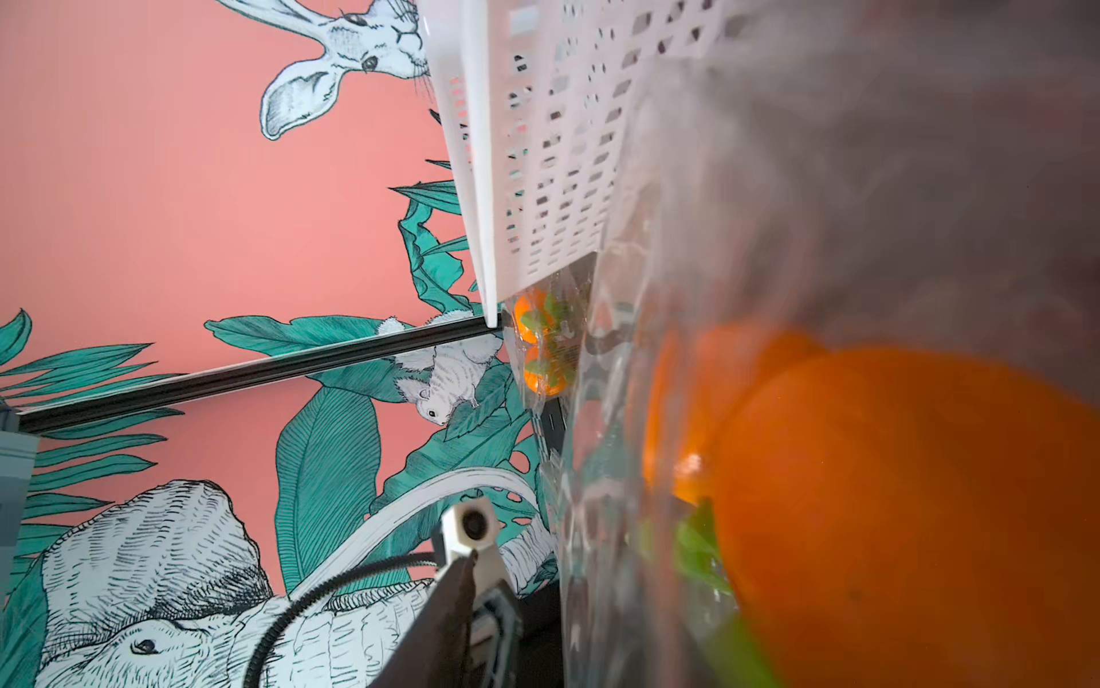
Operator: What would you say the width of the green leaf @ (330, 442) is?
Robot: The green leaf @ (330, 442) is approximately 178 millimetres in width.
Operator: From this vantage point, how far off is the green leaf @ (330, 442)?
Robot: Looking through the camera, the green leaf @ (330, 442) is about 754 millimetres away.
